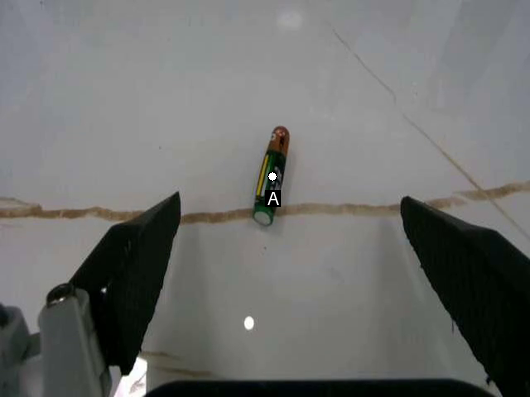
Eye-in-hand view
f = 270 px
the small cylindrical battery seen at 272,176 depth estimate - 12.7 cm
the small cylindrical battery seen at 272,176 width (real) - 1.2 cm
